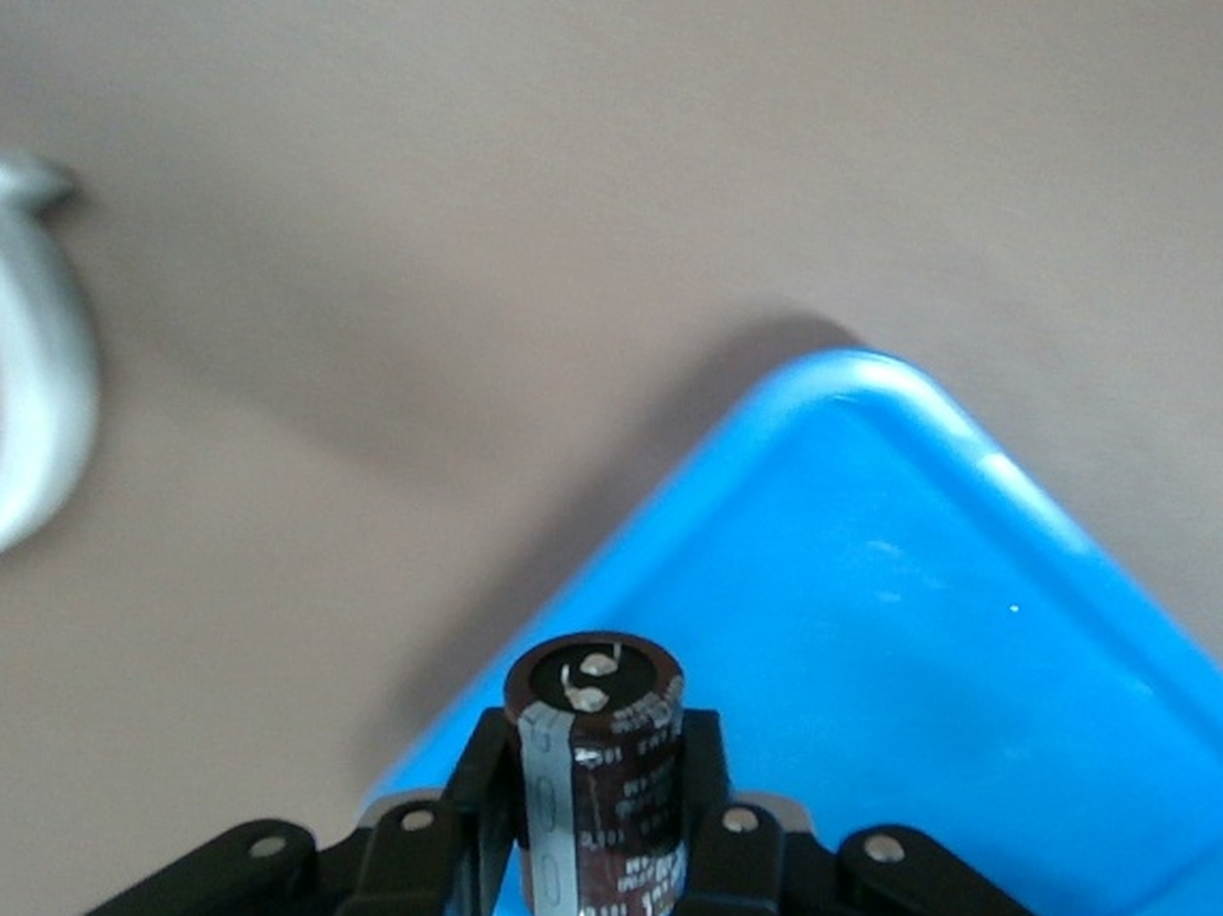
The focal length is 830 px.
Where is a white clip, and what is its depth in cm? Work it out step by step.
Location: (20, 292)
Opposite edges: (29, 158), (29, 533)
Size in pixels = 533 - 158 = 375 px
Actual size ≈ 11.9 cm
Distance = focal length · actual size / size in pixels = 830 · 11.9 / 375 = 26.3 cm
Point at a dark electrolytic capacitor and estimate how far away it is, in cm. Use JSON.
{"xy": [593, 697], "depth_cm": 13.8}
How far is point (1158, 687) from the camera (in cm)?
31.5
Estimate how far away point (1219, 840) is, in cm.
34.8
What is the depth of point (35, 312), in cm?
24.7
